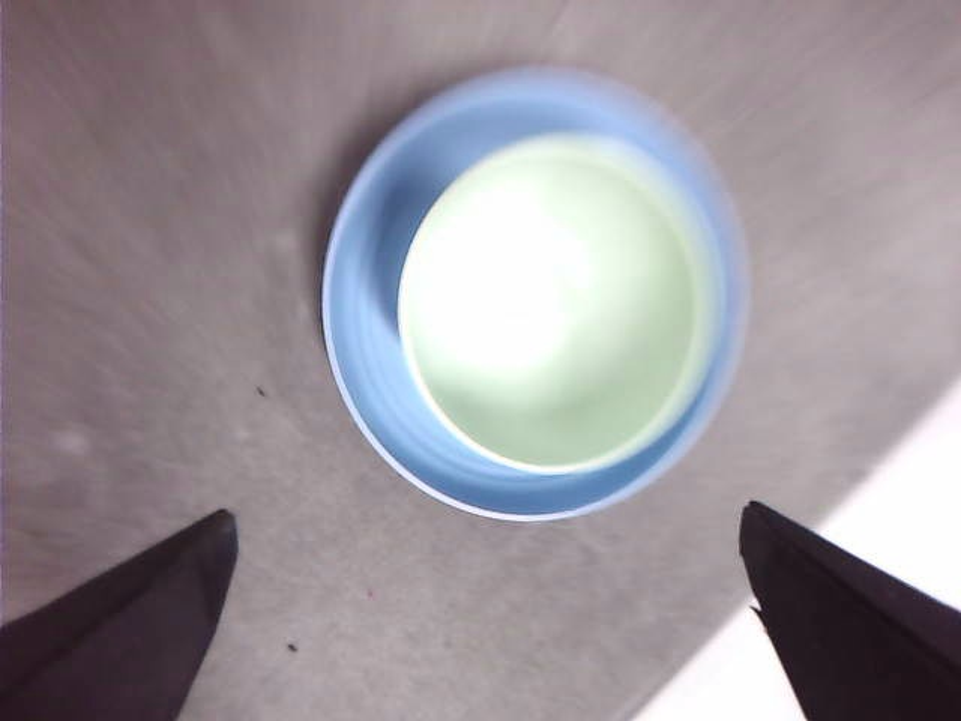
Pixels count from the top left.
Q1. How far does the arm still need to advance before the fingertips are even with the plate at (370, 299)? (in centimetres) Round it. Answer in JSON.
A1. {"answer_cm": 21}

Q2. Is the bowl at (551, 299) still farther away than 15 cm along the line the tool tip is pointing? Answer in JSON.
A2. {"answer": true}

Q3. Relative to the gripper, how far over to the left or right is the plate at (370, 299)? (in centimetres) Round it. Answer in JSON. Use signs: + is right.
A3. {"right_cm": -6}

